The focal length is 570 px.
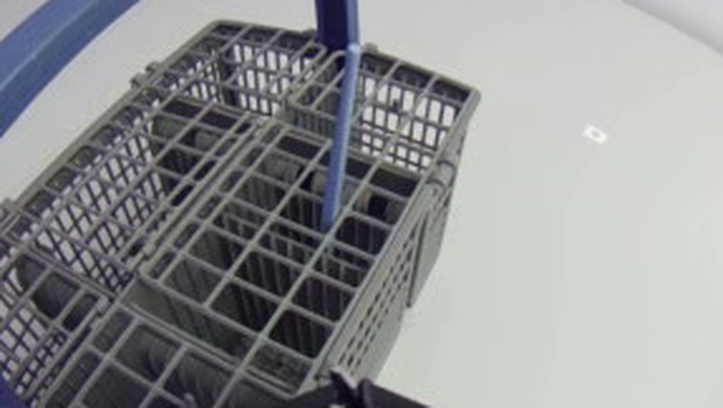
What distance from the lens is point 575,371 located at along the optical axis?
29.0 centimetres

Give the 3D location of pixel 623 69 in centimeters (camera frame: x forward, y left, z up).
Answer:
(48.9, -24.5, 13.0)

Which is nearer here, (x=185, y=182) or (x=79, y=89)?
(x=185, y=182)

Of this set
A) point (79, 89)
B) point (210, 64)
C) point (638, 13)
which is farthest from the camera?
point (638, 13)

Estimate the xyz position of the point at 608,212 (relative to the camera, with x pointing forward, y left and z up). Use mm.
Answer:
(369, -169, -4)

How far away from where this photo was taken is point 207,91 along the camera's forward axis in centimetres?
25.3

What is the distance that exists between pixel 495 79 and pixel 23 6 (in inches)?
21.10

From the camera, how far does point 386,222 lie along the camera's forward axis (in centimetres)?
20.5

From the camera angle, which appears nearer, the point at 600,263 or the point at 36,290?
the point at 36,290

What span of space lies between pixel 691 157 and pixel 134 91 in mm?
408

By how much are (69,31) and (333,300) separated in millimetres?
118

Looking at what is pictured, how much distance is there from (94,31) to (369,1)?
0.456 meters

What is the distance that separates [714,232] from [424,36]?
298mm

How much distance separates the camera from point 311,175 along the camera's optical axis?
0.214 metres

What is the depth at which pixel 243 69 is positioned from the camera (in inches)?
10.36

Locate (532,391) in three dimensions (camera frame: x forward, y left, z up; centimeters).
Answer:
(28.3, -9.1, -9.8)

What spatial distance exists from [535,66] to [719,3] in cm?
26.6

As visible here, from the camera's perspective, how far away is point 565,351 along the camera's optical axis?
29.9cm

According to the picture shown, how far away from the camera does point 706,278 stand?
0.334m

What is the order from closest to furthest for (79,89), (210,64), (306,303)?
(306,303)
(210,64)
(79,89)

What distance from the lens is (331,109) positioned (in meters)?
0.248

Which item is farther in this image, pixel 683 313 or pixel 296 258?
pixel 683 313

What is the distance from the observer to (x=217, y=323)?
17.7 centimetres
